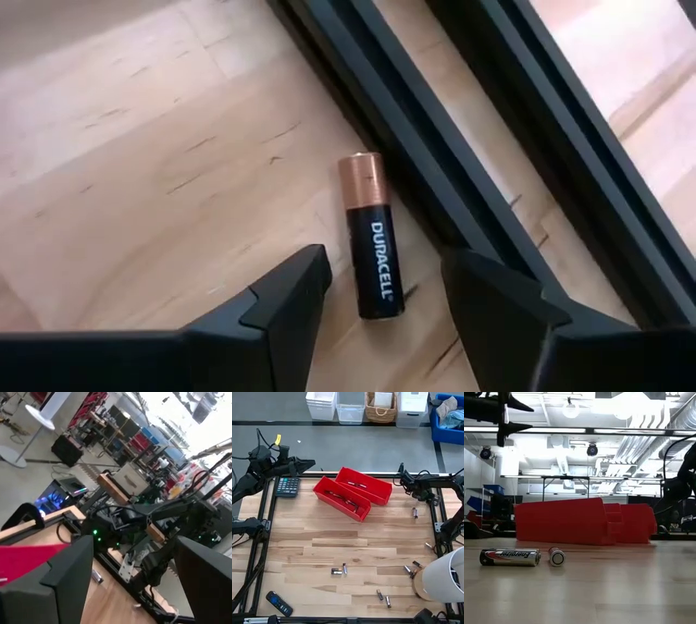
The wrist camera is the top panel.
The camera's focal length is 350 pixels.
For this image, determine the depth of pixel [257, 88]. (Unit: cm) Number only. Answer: 10.9
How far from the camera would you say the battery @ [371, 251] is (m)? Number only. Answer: 0.101
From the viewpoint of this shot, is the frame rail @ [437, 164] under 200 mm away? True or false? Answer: true
